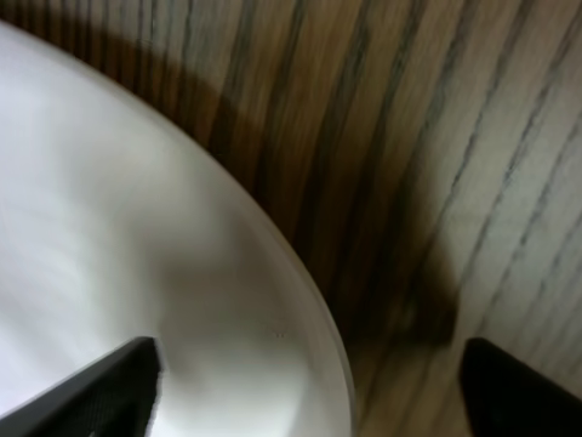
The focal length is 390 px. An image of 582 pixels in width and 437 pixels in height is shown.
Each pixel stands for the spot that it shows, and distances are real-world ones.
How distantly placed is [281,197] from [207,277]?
0.025m

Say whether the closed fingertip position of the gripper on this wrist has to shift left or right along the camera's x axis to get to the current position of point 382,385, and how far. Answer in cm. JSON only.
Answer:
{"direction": "right", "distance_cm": 2.3}

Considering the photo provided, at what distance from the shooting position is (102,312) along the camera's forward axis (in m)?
0.099

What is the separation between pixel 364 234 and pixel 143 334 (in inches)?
2.39

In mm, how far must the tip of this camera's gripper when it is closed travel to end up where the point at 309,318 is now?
10

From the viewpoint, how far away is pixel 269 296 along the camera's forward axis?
9.4 centimetres

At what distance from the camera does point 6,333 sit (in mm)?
105

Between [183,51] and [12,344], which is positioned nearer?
[183,51]

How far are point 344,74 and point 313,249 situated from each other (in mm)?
41

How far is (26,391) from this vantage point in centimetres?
11.4

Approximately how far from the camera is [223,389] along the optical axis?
0.106 meters

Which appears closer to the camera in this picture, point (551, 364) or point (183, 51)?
point (183, 51)

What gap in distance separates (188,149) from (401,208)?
4.9cm

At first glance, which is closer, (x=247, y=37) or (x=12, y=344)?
(x=247, y=37)

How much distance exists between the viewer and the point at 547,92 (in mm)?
78

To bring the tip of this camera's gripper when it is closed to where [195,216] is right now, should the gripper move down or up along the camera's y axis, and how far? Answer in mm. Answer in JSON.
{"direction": "up", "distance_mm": 35}

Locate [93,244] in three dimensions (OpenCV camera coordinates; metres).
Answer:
(-0.045, 0.006, 0.092)

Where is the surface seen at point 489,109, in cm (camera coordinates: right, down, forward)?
(4.1, -2.3, 8.0)

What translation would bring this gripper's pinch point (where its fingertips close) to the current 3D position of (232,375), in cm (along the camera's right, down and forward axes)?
(-1.8, 0.7, 0.9)

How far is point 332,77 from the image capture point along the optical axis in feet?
0.262

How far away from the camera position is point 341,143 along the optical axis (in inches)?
3.36

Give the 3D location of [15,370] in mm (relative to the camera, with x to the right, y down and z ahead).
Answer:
(-77, 42, 111)

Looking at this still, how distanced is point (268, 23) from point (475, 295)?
8.0 centimetres

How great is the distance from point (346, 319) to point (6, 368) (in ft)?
0.312

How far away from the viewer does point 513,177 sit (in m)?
0.086
